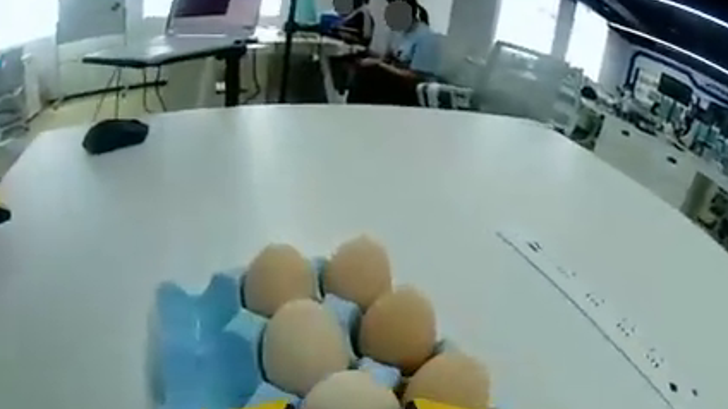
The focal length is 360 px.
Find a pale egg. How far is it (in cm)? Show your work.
Pixel: (279, 274)
Endpoints: (242, 291), (307, 264)
Size in the image = sqrt((307 - 242)^2 + (291 - 264)^2) = 70 px
Physical size ≈ 3.9 cm
Distance from the camera = focal length * physical size / size in the image = 360 * 3.9 / 70 = 20.1 cm
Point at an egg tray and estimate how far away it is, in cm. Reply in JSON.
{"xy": [198, 349], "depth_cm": 16.3}
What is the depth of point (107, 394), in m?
0.15
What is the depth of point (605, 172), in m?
0.63
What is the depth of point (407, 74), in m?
1.98
